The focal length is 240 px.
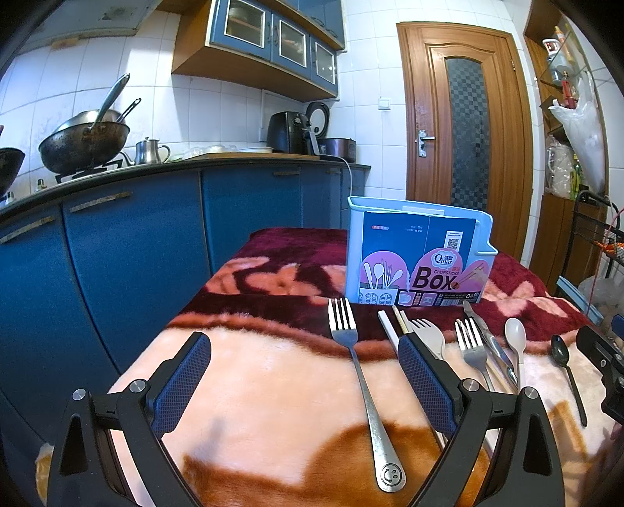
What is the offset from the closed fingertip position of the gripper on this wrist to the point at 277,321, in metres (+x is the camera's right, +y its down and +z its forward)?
(-0.028, 0.019, 0.102)

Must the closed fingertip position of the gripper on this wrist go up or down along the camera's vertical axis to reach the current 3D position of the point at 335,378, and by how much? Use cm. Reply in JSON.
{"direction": "down", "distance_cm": 4.8}

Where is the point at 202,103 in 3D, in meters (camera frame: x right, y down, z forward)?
(-0.528, -0.829, 0.935)

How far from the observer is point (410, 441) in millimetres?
108

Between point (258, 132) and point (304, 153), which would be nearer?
point (304, 153)

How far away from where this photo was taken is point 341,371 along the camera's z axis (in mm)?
170

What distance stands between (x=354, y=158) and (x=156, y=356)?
157.0 centimetres

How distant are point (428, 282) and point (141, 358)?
0.982 ft

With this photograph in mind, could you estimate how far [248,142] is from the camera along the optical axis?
1.256 meters

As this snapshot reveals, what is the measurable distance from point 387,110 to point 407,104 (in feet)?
0.488

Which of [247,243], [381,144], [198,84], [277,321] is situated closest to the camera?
[277,321]

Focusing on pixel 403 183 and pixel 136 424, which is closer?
pixel 136 424

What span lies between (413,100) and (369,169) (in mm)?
595

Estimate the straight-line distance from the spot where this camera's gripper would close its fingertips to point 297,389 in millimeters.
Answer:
58

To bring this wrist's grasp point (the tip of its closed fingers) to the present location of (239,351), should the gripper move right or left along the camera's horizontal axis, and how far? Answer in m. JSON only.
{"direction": "left", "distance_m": 0.057}

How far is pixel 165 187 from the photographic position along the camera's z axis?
0.492 m

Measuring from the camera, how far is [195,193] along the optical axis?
571 millimetres

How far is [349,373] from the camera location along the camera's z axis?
0.167m

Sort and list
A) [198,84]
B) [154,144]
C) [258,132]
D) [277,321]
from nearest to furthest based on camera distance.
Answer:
[277,321]
[154,144]
[198,84]
[258,132]

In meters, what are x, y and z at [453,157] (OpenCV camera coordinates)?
(0.894, -0.668, 1.159)

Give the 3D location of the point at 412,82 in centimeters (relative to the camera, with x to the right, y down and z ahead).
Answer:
(67.8, -118.2, 108.9)

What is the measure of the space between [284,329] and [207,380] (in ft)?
0.285

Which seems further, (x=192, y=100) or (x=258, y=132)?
(x=258, y=132)

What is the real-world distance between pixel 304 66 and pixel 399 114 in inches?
26.75

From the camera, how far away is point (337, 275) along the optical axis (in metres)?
0.334

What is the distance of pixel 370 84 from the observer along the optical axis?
1.260m

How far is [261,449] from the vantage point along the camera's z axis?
11.0 centimetres
